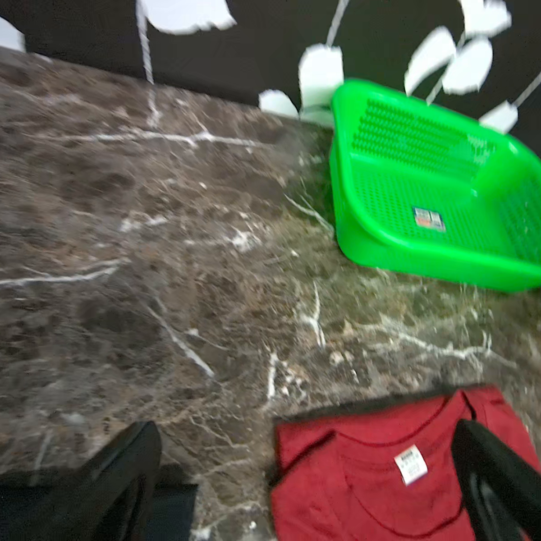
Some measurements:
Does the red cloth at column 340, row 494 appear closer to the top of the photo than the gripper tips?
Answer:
no
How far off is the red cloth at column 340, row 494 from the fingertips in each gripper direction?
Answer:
right 2.8 cm, then down 17.4 cm, then forward 7.5 cm
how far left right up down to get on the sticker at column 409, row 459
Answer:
right 9.4 cm, then down 18.4 cm
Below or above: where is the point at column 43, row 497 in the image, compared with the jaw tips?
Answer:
below
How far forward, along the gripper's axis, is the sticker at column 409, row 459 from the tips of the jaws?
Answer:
10.7 cm
